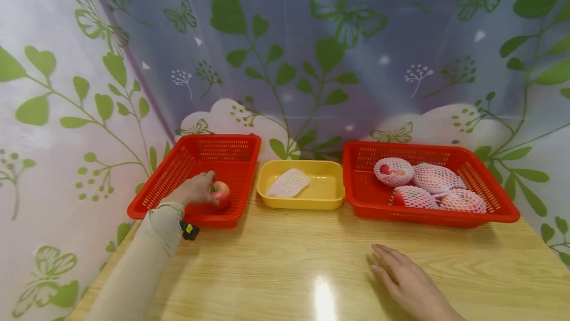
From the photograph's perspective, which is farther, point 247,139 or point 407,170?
point 247,139

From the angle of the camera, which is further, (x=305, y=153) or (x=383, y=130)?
(x=305, y=153)

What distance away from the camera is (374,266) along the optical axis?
1.413 ft

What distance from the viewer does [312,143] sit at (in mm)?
711

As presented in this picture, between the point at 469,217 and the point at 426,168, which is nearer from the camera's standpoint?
the point at 469,217

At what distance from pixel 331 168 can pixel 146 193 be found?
50.6 centimetres

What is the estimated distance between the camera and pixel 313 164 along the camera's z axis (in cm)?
68.7

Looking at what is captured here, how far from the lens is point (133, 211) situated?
0.510 meters

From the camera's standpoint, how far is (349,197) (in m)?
0.519

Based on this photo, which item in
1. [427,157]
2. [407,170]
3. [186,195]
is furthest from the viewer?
[427,157]

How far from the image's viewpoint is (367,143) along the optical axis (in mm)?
653

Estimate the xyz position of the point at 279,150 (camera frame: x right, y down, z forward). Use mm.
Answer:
(-17, -39, 755)

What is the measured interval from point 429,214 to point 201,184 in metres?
0.515

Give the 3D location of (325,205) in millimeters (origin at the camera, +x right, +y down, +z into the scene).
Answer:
(109, 135, 603)

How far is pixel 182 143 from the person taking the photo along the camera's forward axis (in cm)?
71.7

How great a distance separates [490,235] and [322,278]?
1.372 feet

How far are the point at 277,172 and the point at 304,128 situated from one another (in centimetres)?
16.8

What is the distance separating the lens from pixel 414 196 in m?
0.531

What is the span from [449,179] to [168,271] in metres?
0.715

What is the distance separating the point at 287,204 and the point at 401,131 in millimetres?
386

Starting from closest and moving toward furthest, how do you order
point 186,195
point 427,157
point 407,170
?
point 186,195
point 407,170
point 427,157

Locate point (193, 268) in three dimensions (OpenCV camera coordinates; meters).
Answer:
(-0.203, 0.268, 0.501)

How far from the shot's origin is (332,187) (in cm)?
65.8
